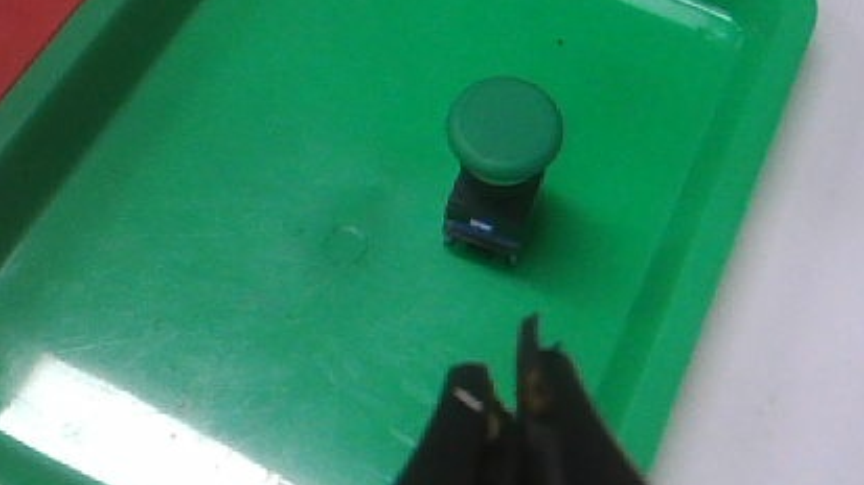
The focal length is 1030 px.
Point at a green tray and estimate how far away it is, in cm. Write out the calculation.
Position in the image: (147, 289)
Edges: (40, 60), (676, 393)
Apparent size = √((676 - 40)² + (393 - 60)²) = 718 px
Actual size ≈ 25.7 cm
Depth = focal length × actual size / apparent size = 1030 × 25.7 / 718 = 36.9 cm
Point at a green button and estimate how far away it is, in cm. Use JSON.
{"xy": [501, 155], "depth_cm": 32.5}
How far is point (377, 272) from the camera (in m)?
0.383
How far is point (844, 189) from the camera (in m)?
0.418
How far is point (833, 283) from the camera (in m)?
0.397
